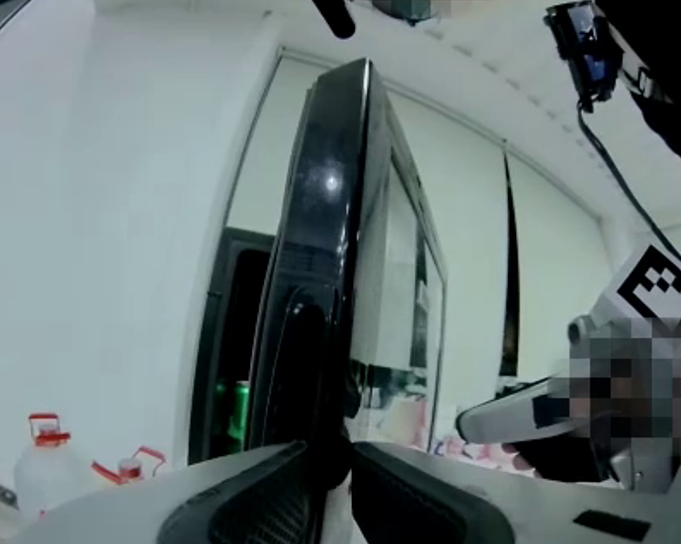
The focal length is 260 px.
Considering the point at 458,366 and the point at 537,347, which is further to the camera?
the point at 537,347

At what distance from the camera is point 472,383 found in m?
1.303

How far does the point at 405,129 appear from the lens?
156.2cm

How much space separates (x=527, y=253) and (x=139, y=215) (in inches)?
90.53

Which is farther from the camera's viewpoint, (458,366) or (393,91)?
(393,91)

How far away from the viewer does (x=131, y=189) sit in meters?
0.804

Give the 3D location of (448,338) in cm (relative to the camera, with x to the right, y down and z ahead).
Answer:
(58.2, 34.4, 130.3)

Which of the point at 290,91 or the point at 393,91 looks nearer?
the point at 290,91

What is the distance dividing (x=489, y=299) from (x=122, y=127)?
2.073 metres

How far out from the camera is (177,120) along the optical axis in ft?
3.033

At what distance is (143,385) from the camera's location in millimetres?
666

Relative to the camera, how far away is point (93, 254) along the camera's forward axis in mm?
706

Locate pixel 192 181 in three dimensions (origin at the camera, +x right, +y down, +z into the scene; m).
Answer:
(-0.539, -0.355, 0.877)

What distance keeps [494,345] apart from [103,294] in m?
1.944

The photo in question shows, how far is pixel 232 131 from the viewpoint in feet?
3.340

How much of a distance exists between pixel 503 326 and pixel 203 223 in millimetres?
1719

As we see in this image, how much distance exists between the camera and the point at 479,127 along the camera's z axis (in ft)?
6.153

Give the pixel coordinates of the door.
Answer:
(328, 222)
